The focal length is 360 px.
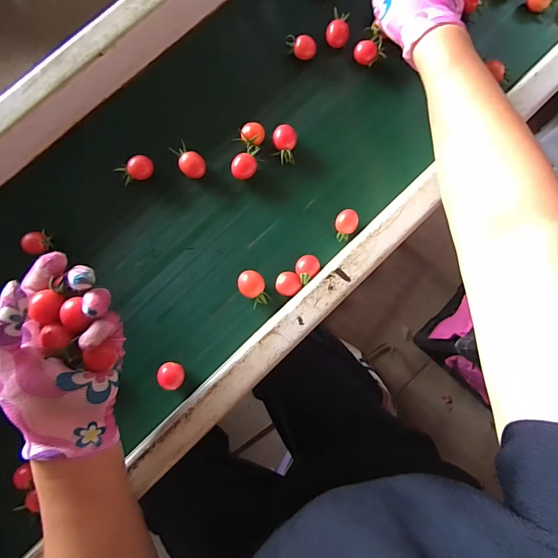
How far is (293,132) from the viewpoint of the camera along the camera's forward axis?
0.400 meters

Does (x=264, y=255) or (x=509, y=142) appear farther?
(x=264, y=255)

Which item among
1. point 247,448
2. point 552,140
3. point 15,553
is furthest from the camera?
point 552,140

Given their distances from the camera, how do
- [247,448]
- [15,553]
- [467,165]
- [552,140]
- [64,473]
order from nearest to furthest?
[64,473] < [467,165] < [15,553] < [247,448] < [552,140]

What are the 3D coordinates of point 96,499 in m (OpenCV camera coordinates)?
(-0.140, 0.170, 0.281)

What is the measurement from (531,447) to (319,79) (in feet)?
1.332

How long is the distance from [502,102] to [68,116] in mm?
424

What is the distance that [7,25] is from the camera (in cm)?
97.3

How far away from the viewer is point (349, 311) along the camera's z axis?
0.894 metres

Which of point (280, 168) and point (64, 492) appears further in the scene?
point (280, 168)

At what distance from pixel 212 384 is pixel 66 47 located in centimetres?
35.8

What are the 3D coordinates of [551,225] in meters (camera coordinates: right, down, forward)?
(0.191, -0.037, 0.252)

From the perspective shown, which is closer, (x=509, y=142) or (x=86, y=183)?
(x=509, y=142)

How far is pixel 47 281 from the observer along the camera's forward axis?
0.932ft

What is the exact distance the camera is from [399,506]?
26.5cm

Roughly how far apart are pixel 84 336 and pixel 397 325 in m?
0.834

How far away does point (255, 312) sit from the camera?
39.8cm

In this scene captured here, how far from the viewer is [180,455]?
337mm

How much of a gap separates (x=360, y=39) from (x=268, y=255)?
275 millimetres

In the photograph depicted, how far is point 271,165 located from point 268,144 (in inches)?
0.98

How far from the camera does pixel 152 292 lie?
15.57 inches

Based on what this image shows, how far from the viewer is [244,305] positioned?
40.0cm

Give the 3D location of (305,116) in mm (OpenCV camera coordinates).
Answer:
(30, -189, 419)
